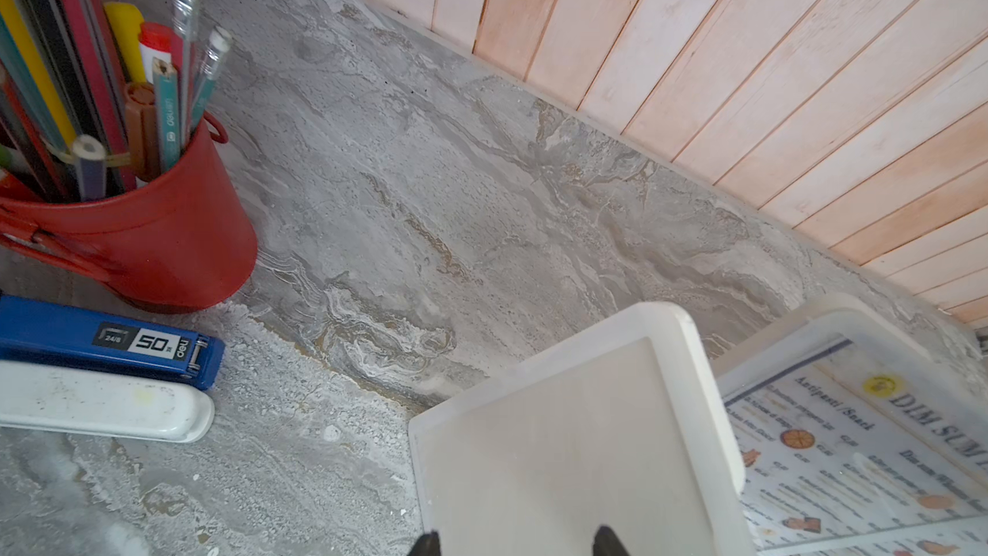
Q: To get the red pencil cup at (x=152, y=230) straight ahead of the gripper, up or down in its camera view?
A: up
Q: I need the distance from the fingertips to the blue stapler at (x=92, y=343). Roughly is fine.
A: 0.25 meters
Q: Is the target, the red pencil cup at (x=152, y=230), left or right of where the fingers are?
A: left
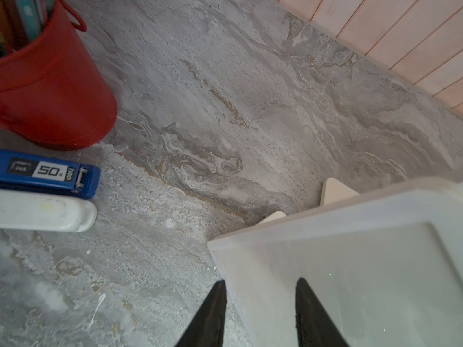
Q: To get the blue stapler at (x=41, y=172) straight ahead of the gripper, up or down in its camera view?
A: up
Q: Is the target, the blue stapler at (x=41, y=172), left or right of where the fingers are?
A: left
